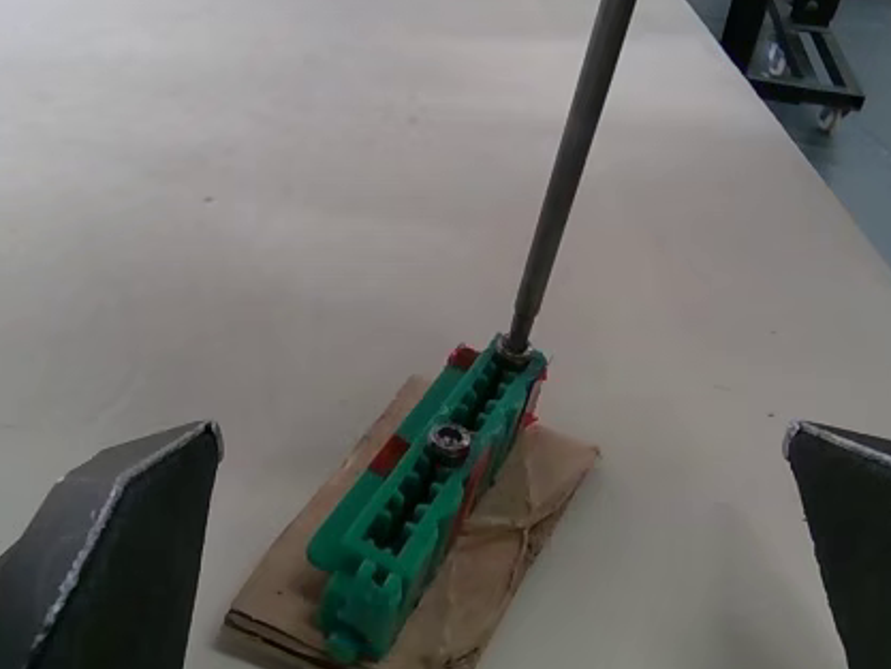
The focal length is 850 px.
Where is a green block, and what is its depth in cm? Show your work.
Position in the image: (381, 548)
Edge pixels: (370, 464), (463, 521)
Apparent span = sqrt((463 - 370)**2 + (521 - 464)**2) = 109 px
Actual span ~ 1.3 cm
Distance from the camera = focal length * actual span / apparent span = 850 * 1.3 / 109 = 10.1 cm
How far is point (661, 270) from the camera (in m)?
0.154
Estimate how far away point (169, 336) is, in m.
0.134
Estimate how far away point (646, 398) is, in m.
0.128
